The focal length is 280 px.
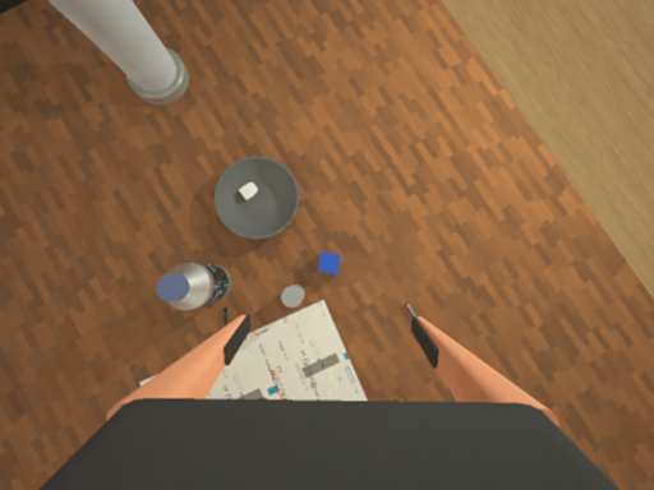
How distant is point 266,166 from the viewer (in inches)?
17.01

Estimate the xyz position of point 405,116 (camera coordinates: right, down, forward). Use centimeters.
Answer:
(13.1, -21.5, 46.5)

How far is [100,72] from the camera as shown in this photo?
1.499 ft

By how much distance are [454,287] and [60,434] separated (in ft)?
2.038

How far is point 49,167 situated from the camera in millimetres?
439

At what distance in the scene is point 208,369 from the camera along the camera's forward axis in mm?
102

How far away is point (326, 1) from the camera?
1.580ft

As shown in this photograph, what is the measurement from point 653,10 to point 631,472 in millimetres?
2366

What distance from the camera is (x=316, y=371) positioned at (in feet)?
1.379

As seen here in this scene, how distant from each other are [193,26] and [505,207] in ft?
1.974

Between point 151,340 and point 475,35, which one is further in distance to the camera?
point 475,35

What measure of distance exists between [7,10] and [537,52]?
2.031 meters

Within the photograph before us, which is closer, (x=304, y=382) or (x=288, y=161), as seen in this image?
(x=304, y=382)

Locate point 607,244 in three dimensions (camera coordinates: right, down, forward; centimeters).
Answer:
(45.7, -0.1, 45.4)

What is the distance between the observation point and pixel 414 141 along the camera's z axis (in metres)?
0.461

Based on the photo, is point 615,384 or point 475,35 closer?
point 615,384

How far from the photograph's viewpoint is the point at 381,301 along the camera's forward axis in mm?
434
